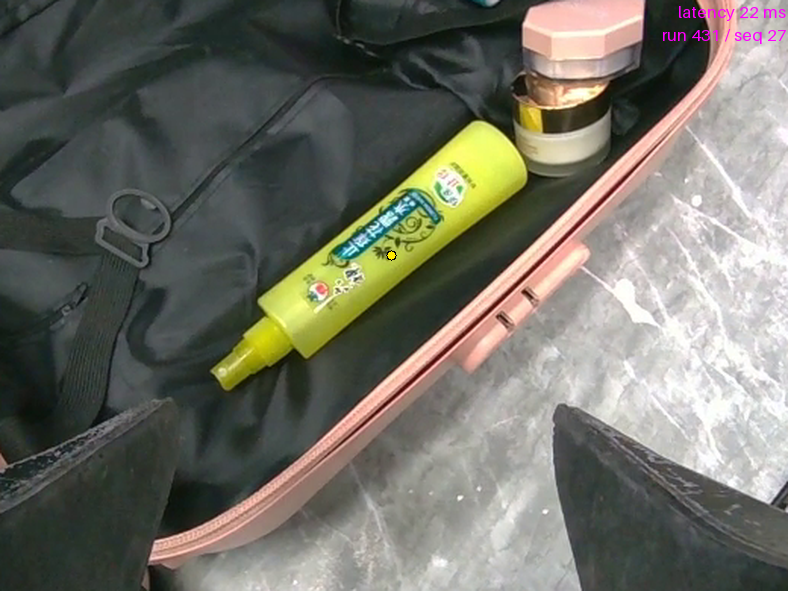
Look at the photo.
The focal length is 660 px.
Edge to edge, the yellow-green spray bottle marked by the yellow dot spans 4.2 centimeters.
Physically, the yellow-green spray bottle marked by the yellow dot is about 21.2 centimeters in length.
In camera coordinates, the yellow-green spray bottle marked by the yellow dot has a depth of 35.9 centimeters.
